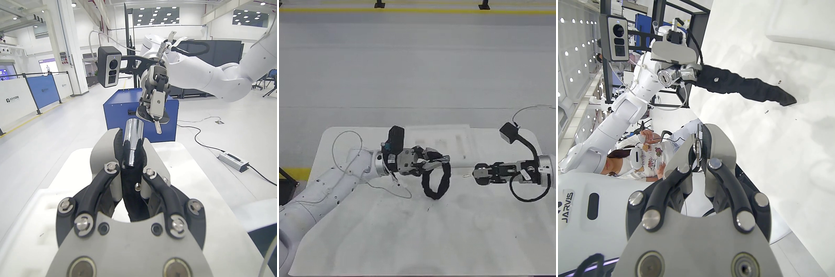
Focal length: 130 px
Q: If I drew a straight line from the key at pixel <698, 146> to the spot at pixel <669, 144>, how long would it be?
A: about 0.969m
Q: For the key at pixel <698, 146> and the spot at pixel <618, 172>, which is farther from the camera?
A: the spot at pixel <618, 172>
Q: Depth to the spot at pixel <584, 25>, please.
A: about 4.308m
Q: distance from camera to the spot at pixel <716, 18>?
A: about 0.480m
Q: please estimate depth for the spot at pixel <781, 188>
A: about 0.321m
